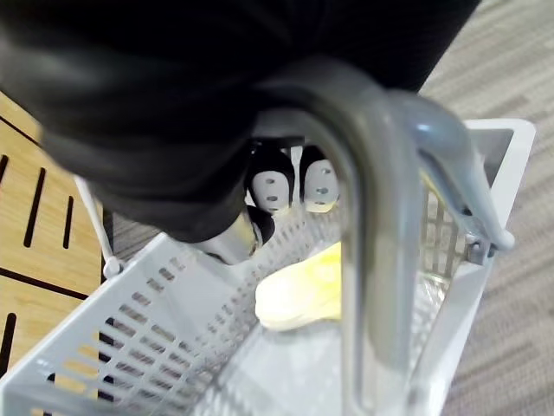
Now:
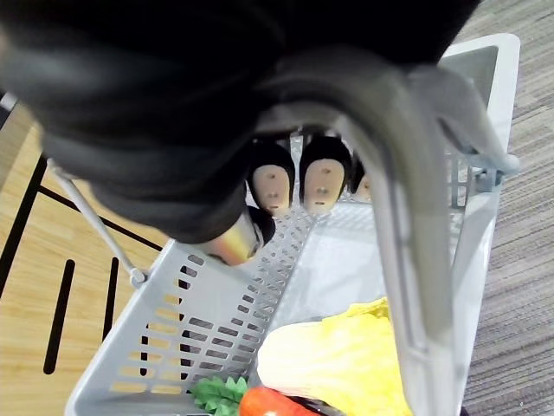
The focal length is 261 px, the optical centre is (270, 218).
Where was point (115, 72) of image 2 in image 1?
on the gripper
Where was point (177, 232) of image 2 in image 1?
on the gripper
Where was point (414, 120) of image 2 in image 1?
moved
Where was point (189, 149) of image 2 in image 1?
on the gripper
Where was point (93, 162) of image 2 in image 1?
on the gripper
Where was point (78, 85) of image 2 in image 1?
on the gripper
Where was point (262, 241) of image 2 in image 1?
on the gripper
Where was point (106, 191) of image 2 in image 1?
on the gripper
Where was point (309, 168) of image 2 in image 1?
on the gripper
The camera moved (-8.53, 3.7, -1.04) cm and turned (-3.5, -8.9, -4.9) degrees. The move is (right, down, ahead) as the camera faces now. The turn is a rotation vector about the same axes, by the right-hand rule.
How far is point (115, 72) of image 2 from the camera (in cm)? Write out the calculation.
Match in image 1: it moves with the camera, so can't triangulate
Depth by eye ≈ 4.4 cm
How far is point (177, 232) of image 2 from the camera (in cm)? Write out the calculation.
Match in image 1: it moves with the camera, so can't triangulate
Depth by eye ≈ 8.0 cm
